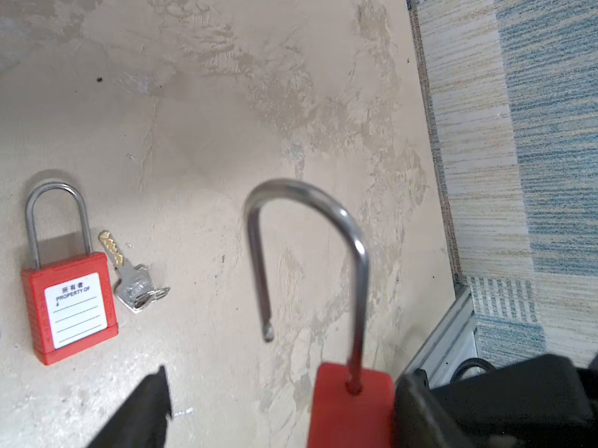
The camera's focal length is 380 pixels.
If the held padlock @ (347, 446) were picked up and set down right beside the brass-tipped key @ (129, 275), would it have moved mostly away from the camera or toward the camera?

Away from the camera

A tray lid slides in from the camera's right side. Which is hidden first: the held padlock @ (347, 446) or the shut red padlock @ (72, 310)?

The held padlock

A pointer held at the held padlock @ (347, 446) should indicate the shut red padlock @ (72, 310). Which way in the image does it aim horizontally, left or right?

Left

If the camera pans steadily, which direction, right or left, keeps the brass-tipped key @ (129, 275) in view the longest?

Left

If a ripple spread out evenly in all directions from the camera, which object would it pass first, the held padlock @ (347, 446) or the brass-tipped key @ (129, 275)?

The held padlock

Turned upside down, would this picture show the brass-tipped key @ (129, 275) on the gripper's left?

No

